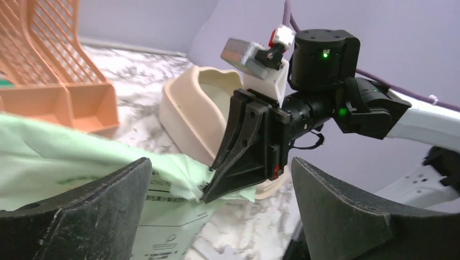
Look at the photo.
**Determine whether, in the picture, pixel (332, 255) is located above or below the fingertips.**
below

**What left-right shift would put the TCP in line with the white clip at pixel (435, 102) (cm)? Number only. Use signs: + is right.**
30.6

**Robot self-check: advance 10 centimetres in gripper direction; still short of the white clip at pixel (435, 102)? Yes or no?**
yes

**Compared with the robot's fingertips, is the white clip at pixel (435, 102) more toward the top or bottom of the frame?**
top

